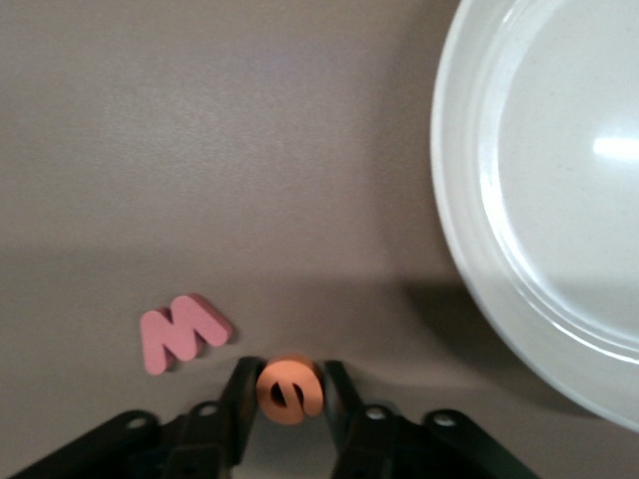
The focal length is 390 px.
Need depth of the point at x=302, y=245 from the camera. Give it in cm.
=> 15.3 centimeters
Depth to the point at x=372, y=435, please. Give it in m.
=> 0.104 meters
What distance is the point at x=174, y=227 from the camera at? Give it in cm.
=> 15.7 centimeters
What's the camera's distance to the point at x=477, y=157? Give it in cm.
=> 13.5 centimeters
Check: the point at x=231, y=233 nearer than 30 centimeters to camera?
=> Yes
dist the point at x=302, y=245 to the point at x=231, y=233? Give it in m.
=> 0.029 meters
